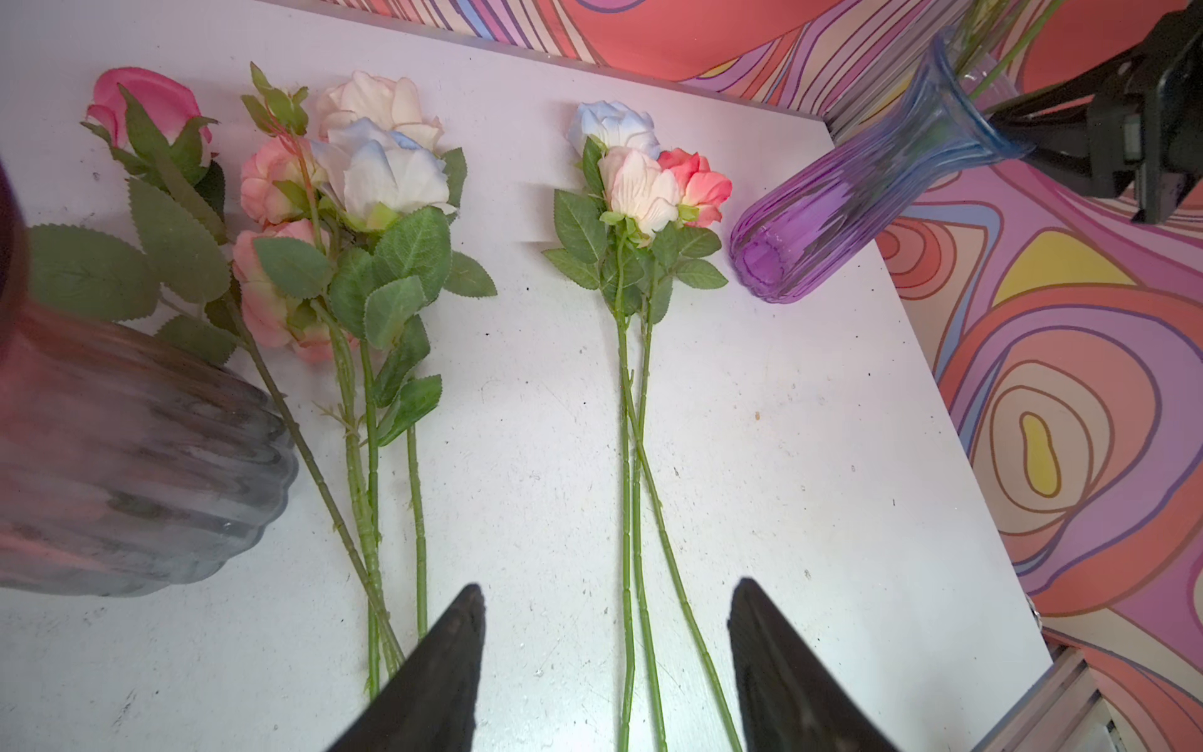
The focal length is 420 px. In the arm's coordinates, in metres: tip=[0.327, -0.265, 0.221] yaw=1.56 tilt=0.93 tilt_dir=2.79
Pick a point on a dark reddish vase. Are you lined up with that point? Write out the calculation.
Dark reddish vase: at (118, 456)
Where the gripper would land if it went straight down: (467, 578)
Offset right in the image ≈ -0.123 m
Offset up in the image ≈ 0.038 m
Image right, in the arm's axes = (cos(yaw), sin(yaw)) = (cos(1.56), sin(1.56)) = (0.011, 1.000)
Image up, in the arm's axes = (-sin(yaw), cos(yaw)) = (-1.000, 0.011)
Move = offset right * image right + offset up * image up = -0.123 * (0.011, 1.000) + 0.038 * (-1.000, 0.011) = (-0.039, -0.123) m
Goal = tip + move = (0.327, -0.265) + (-0.039, -0.123) = (0.288, -0.388) m
Length of the move = sqrt((-0.039)^2 + (-0.123)^2) = 0.129 m
Lined up (within 0.02 m)? 0.129 >= 0.02, so no
